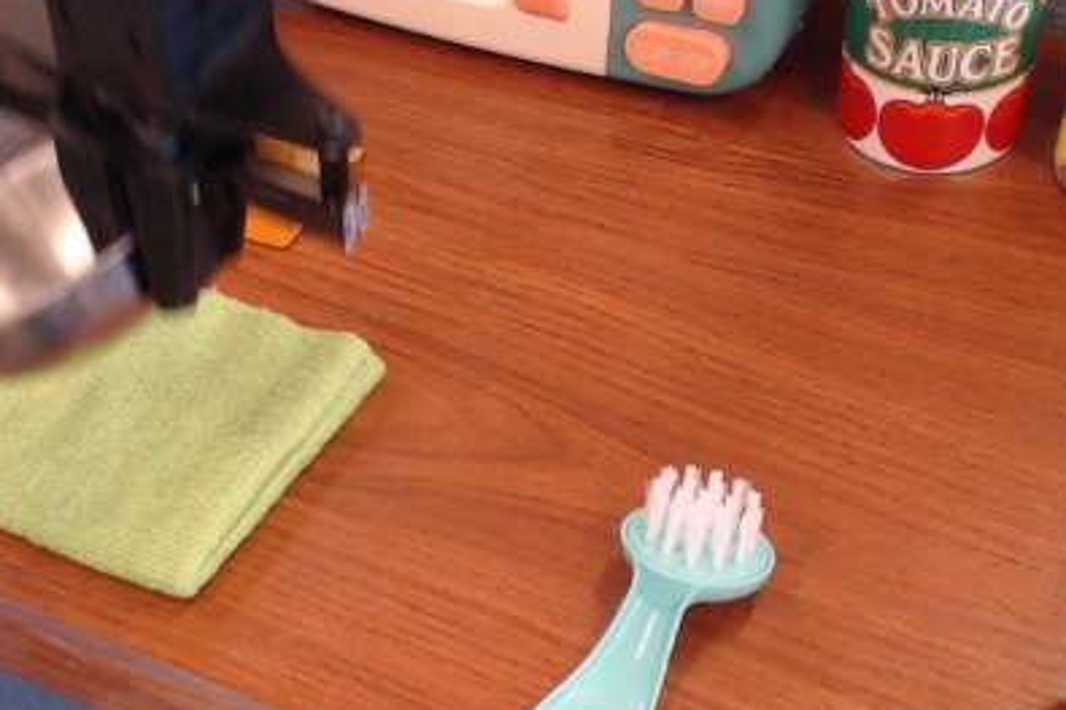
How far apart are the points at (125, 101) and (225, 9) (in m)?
0.029
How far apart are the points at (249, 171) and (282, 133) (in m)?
0.022
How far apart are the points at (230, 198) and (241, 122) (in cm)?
2.8
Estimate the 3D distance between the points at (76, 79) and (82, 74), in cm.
0.2
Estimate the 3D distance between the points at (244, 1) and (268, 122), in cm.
3.2
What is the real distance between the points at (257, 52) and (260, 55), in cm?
0.1
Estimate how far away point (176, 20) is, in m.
0.330
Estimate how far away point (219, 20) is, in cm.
34.5
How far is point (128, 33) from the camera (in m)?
0.328
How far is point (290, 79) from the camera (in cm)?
34.8
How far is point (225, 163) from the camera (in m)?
0.356
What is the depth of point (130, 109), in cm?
34.2
